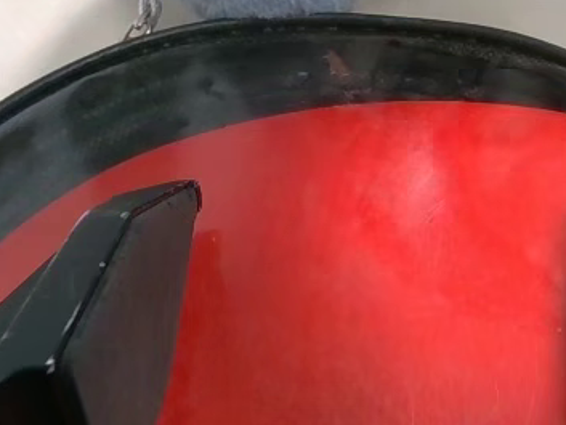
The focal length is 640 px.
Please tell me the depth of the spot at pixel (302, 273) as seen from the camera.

approximately 109 millimetres

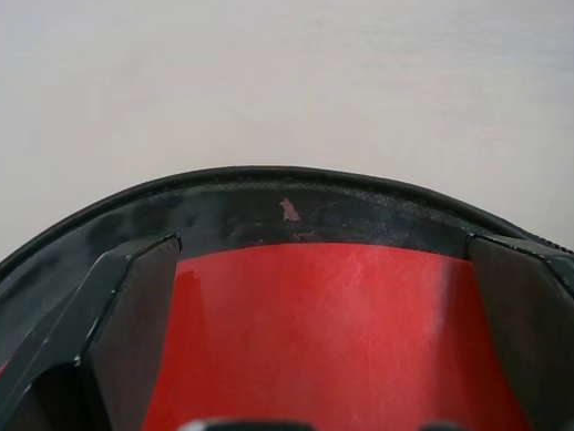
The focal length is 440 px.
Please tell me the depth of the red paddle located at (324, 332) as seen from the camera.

approximately 100 millimetres

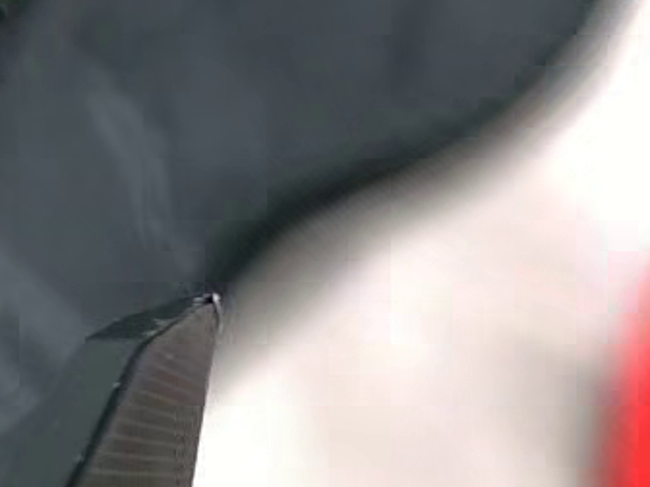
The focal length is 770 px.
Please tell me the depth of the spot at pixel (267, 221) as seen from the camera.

approximately 203 millimetres

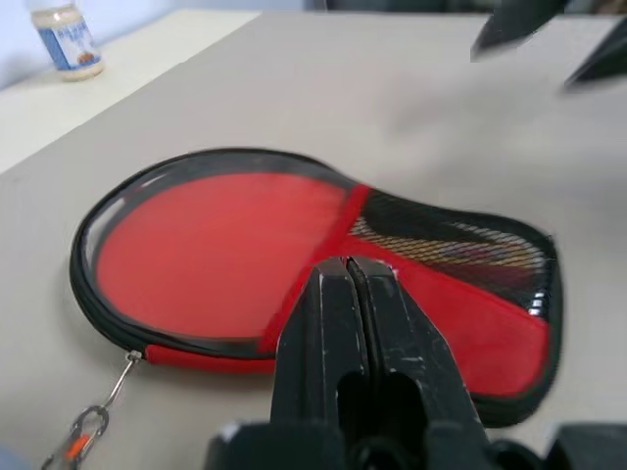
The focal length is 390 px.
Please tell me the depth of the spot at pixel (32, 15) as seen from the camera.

approximately 544 millimetres

